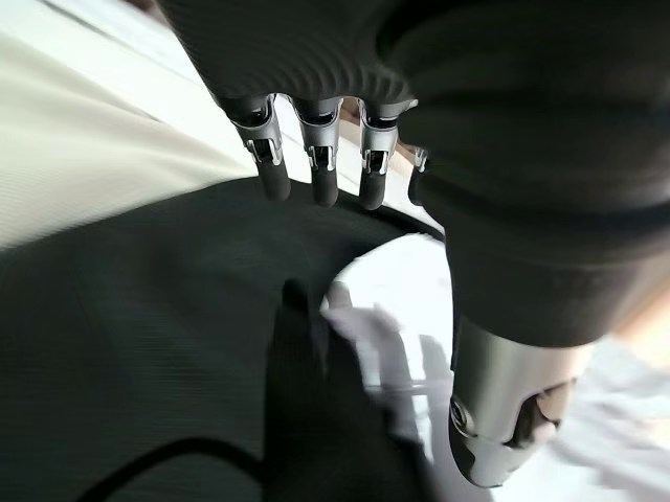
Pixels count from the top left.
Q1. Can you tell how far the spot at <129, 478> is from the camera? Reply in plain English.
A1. The depth of the spot at <129, 478> is 10.2 cm.

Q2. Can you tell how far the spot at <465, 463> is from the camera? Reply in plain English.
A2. The depth of the spot at <465, 463> is 8.5 cm.

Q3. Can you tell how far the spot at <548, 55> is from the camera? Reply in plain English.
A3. The depth of the spot at <548, 55> is 3.9 cm.

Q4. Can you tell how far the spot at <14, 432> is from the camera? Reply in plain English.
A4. The depth of the spot at <14, 432> is 9.7 cm.

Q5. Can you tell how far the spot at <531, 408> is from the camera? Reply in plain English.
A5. The depth of the spot at <531, 408> is 7.1 cm.

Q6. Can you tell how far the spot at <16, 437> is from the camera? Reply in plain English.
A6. The depth of the spot at <16, 437> is 9.7 cm.

